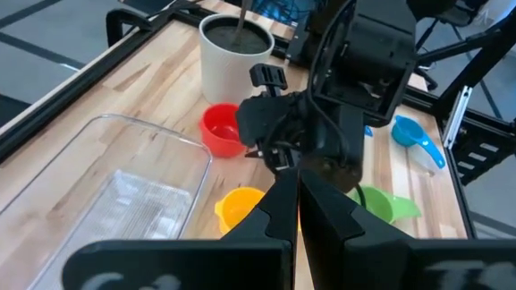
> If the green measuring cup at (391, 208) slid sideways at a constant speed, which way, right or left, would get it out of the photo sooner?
Right
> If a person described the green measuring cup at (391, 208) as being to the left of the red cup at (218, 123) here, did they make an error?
Yes
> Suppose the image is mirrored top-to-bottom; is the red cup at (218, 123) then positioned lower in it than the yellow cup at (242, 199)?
Yes
